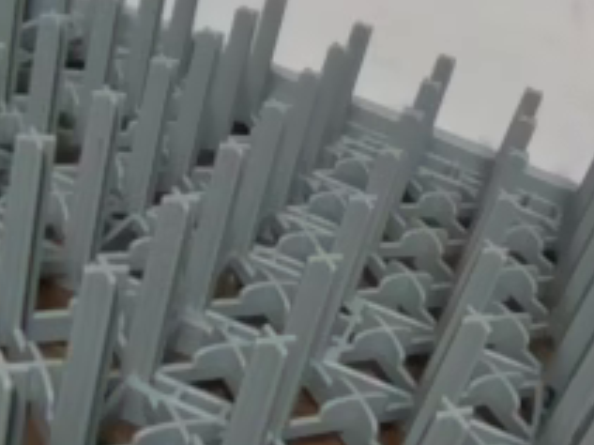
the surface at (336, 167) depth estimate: 541 mm
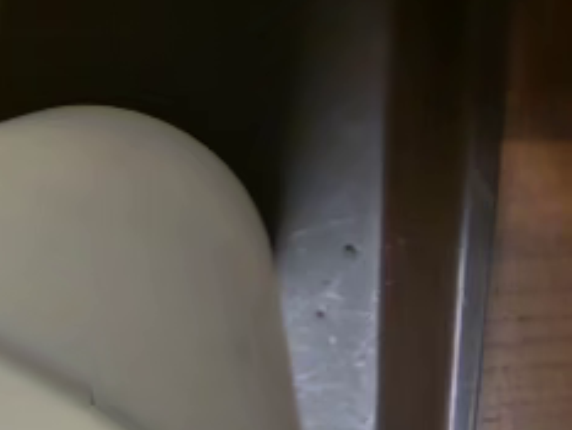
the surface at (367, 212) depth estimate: 133 mm
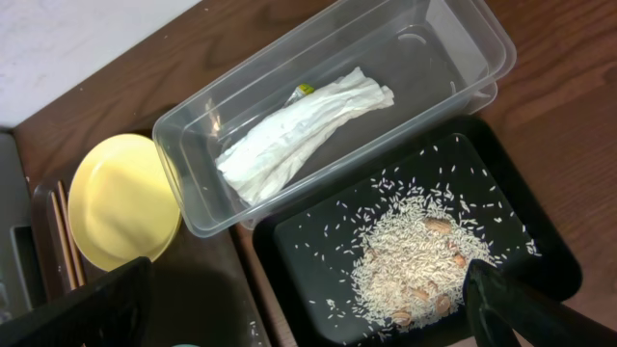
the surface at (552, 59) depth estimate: 323 mm
